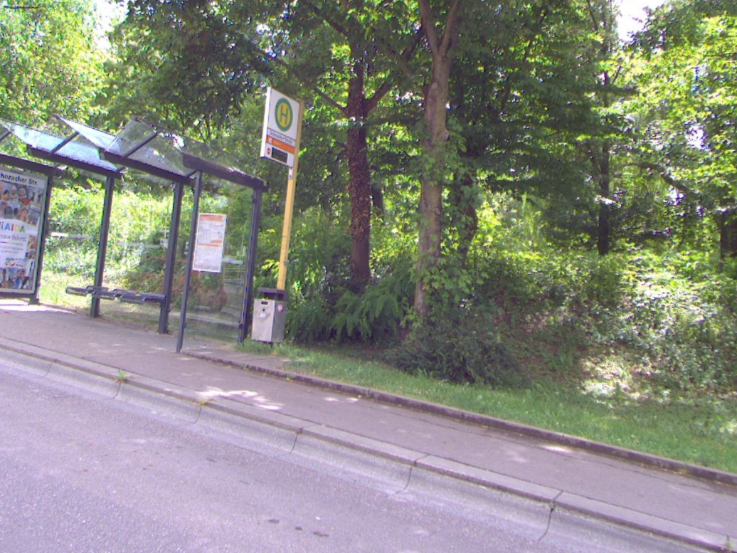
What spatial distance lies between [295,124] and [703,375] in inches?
275

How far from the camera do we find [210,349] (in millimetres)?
9435

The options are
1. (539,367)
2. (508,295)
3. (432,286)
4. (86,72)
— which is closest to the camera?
(432,286)

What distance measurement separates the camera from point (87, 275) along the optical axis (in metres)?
16.7

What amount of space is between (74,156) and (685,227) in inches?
871

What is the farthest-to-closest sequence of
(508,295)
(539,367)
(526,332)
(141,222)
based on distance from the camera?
(141,222) → (508,295) → (526,332) → (539,367)

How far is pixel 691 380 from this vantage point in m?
10.9

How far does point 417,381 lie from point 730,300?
744 cm

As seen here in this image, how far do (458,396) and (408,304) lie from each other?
166 inches

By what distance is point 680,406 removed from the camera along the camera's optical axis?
1001 centimetres

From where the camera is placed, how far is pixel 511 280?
1446 centimetres

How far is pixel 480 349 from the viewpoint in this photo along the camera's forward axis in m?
9.78

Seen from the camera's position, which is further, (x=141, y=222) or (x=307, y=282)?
(x=141, y=222)

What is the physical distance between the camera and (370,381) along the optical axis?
26.4ft

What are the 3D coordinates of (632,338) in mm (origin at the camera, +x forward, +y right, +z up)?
(12068, 4336, -971)

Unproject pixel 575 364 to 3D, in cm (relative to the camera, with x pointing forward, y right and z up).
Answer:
(1150, 325, -133)

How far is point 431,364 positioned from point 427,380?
50cm

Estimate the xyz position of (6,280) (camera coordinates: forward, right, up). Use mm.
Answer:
(11262, -6035, -61)

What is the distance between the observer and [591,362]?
11.6 meters

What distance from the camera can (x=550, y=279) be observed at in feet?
48.2

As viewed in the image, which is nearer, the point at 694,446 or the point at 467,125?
the point at 694,446

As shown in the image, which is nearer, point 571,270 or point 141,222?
point 571,270

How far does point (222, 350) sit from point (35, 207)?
4970mm
